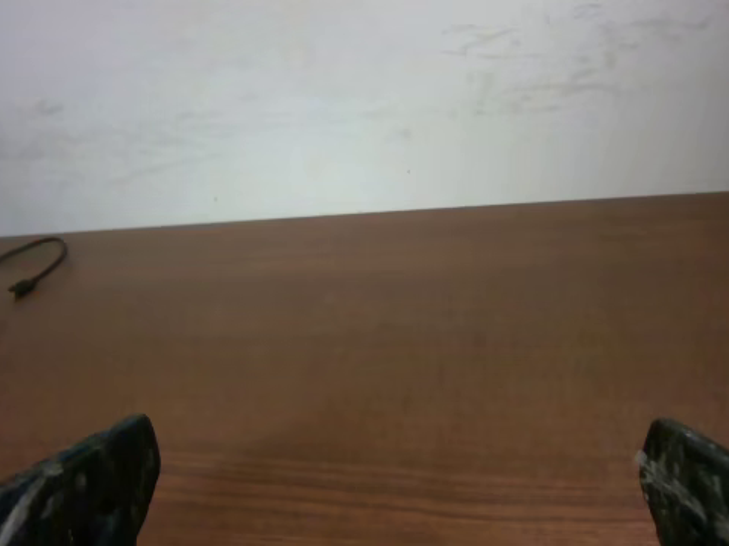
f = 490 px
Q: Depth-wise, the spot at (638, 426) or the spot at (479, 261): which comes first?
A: The spot at (638, 426) is in front.
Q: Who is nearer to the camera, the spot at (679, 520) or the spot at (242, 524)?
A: The spot at (679, 520).
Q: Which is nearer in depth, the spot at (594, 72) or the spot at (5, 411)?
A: The spot at (5, 411) is the nearer one.
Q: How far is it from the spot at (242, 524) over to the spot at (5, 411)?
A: The distance is about 25.0 cm.
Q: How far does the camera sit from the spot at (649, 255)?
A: It's 45.1 cm away.
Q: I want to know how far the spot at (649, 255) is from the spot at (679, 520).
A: They're about 43.5 cm apart.
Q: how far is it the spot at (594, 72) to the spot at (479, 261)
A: approx 24.3 cm
